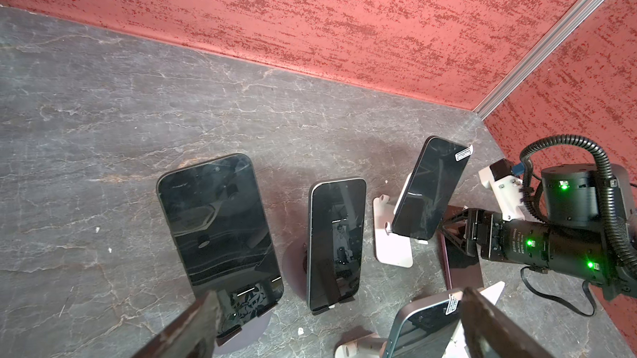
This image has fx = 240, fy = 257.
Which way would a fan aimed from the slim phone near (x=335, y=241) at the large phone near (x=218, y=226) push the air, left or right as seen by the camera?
Left.

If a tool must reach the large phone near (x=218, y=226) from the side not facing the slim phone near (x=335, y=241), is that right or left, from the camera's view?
Left.

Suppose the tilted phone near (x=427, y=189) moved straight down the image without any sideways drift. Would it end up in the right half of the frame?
Yes.

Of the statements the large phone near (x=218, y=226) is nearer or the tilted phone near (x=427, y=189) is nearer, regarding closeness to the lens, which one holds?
The large phone is nearer.

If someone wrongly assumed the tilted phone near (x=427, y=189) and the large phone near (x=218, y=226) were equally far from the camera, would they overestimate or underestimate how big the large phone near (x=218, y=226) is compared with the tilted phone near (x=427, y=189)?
Overestimate.

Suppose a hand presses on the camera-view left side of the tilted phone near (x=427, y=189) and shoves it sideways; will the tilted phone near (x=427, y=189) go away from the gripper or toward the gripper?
Away from the gripper.

